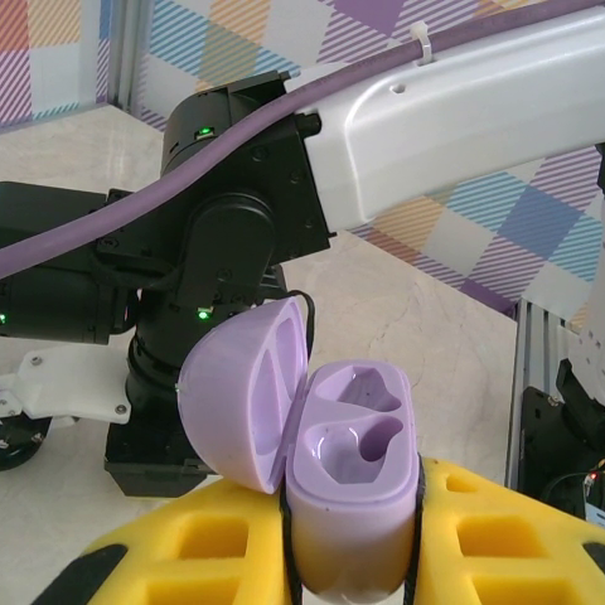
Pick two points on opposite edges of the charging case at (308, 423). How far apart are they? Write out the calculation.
Actual size ≈ 4.4 cm
Edges: (225, 321), (411, 548)
Apparent size = √((411 − 225)² + (548 − 321)²) = 293 px
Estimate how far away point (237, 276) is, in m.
0.20
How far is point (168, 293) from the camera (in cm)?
22.7
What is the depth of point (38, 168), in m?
0.58
